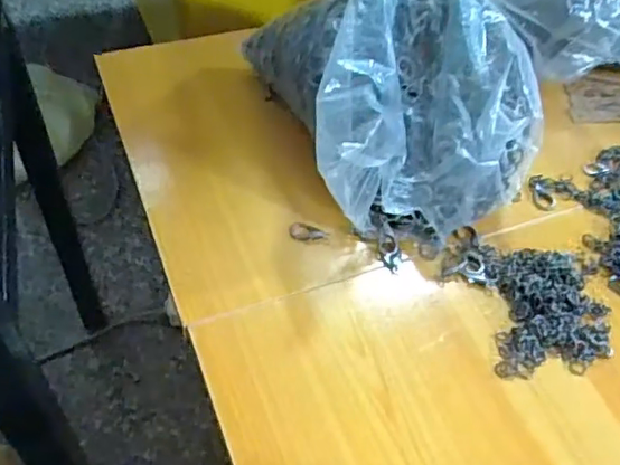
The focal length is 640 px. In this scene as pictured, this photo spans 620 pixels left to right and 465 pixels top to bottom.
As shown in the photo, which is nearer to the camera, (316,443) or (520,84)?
(316,443)

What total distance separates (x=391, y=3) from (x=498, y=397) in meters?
0.276

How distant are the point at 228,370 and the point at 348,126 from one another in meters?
0.175

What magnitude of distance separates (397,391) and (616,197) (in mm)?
248

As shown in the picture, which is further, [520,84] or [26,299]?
[26,299]

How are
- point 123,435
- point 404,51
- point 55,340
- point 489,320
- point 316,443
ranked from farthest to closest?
point 55,340
point 123,435
point 404,51
point 489,320
point 316,443

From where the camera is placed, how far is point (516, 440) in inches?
14.25

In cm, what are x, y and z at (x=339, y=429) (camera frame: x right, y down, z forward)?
(1.7, 11.0, 35.9)

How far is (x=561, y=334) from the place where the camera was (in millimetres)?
403

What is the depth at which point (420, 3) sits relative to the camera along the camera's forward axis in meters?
0.463

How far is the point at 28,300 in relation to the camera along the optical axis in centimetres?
99.1

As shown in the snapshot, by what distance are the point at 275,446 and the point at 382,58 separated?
0.260 meters

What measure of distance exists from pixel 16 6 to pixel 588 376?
1.459m

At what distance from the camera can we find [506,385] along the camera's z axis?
0.384m

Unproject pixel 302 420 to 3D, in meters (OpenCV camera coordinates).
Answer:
(-0.004, 0.105, 0.360)

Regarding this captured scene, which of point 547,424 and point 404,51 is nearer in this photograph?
point 547,424

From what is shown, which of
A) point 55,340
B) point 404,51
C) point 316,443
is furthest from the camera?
point 55,340

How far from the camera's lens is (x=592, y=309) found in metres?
0.418

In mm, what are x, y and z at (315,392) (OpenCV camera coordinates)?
(3, 93, 371)

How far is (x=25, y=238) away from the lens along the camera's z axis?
99.9 cm

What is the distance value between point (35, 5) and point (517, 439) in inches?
57.66

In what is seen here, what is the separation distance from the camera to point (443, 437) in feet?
1.182

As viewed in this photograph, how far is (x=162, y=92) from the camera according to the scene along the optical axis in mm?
535
